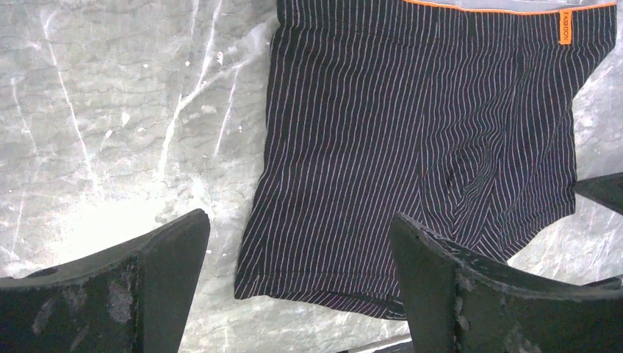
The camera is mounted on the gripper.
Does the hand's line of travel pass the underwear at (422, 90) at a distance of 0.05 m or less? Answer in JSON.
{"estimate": false}
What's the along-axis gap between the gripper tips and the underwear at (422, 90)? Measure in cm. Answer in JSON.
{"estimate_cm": 13.5}
